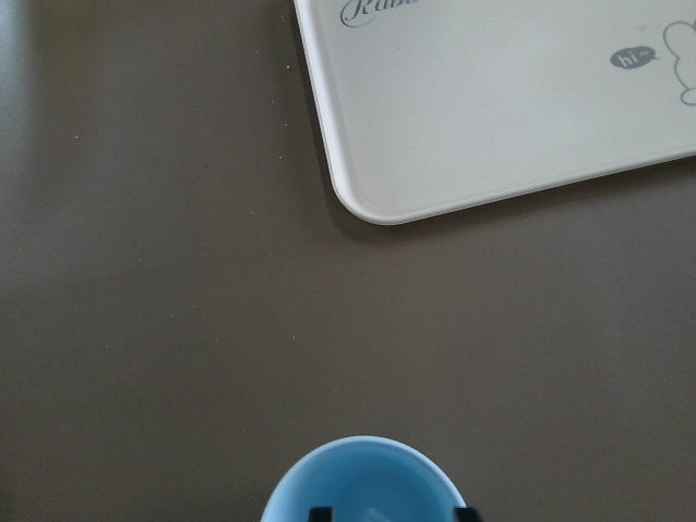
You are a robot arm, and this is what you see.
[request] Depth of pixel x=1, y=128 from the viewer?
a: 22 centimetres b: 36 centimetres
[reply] b
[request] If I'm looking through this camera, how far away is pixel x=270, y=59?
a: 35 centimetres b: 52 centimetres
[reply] a
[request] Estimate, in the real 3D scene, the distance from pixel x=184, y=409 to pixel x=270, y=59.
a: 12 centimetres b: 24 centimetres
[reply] b
